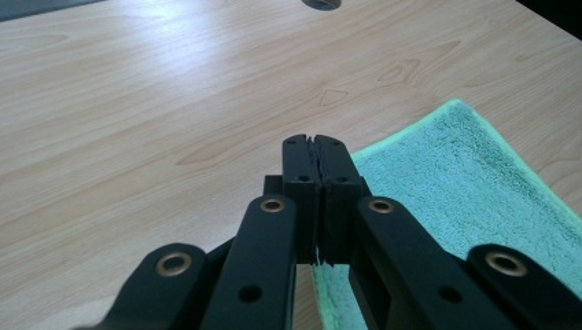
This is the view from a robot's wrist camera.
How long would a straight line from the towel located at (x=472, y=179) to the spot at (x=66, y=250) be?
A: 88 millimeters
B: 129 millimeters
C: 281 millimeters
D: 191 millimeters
C

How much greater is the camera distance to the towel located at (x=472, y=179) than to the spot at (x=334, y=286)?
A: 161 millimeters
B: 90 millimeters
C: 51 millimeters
C

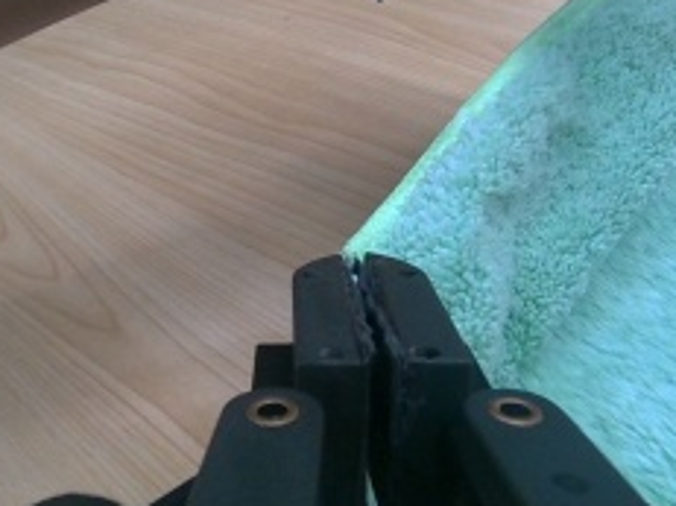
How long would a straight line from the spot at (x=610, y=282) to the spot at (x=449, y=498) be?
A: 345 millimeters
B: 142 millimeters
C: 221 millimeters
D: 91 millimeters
B

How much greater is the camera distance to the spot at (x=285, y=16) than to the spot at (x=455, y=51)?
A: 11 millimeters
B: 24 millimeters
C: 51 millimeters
C

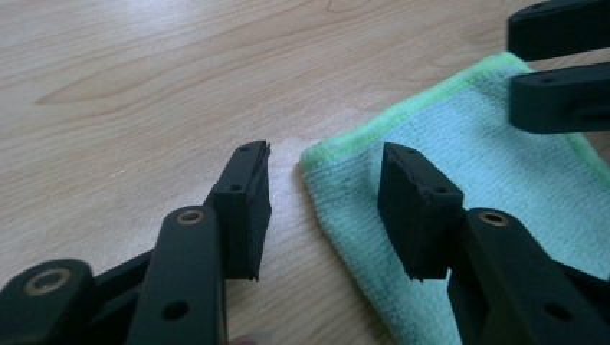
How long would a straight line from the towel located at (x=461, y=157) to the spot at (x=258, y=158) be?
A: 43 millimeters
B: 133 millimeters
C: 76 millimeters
C

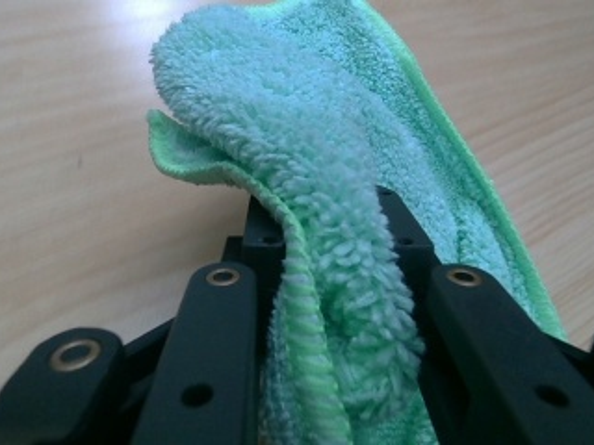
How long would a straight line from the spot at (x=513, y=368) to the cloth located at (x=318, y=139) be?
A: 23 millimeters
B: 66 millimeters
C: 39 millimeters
B

